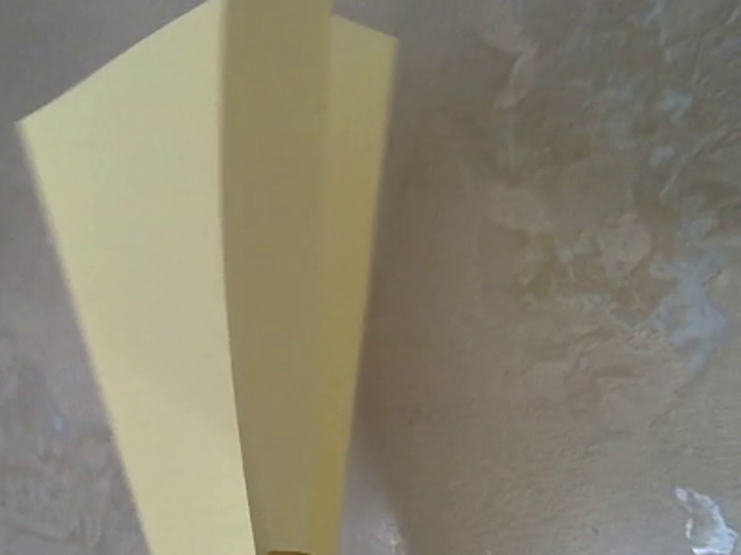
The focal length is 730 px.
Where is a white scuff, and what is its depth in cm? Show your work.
Location: (710, 535)
Edges: (699, 493), (716, 553)
Span in pixels = sqrt((716 - 699)^2 + (553 - 493)^2) = 62 px
Physical span: about 1.3 cm
Distance = focal length * physical span / span in pixels = 730 * 1.3 / 62 = 15.3 cm
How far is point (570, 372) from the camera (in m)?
0.162
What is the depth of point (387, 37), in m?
0.178
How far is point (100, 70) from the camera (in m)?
0.232
